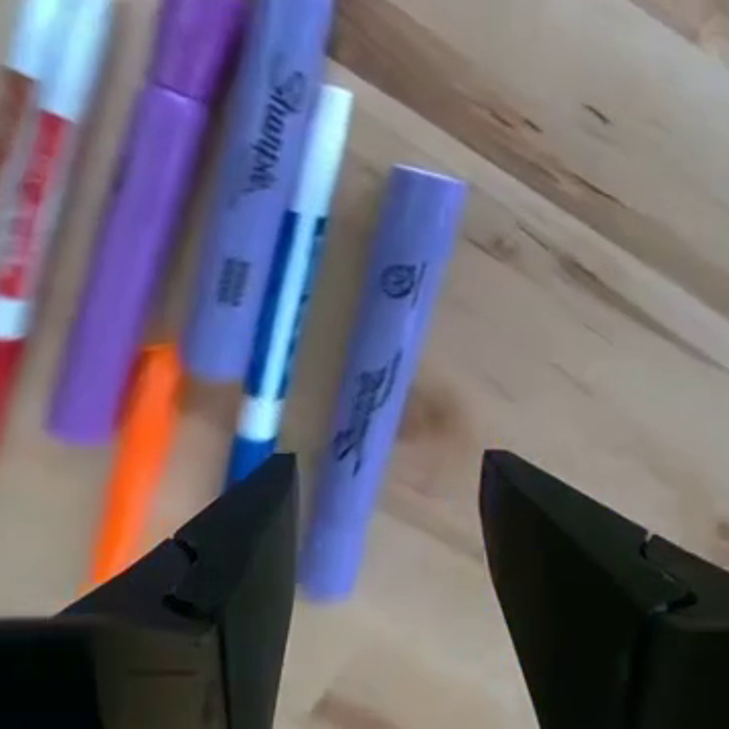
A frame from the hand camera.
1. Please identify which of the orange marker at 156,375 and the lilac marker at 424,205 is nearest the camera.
the lilac marker
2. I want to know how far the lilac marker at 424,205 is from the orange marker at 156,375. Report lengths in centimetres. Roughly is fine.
8 centimetres
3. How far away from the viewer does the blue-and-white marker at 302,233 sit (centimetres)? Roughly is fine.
16 centimetres
